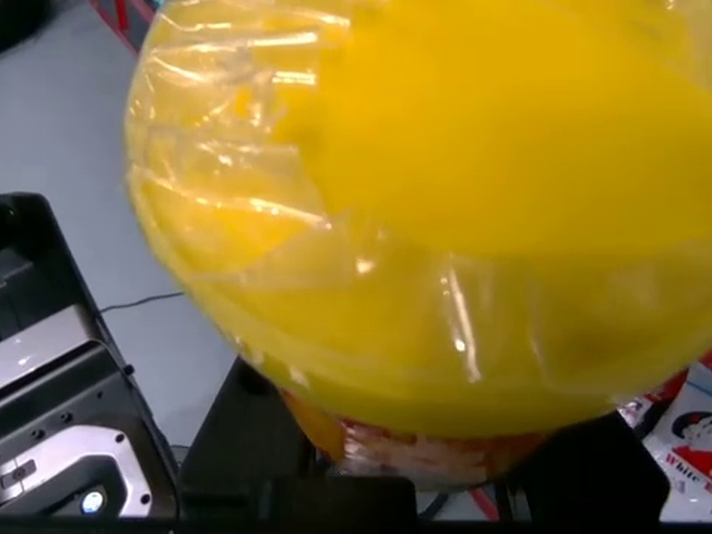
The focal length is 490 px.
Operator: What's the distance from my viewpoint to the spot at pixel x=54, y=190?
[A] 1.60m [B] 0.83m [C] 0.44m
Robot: A
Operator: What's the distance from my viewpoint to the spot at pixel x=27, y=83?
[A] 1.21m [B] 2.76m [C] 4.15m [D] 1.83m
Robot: D
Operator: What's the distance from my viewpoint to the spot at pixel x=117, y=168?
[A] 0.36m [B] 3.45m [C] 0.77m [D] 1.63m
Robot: D
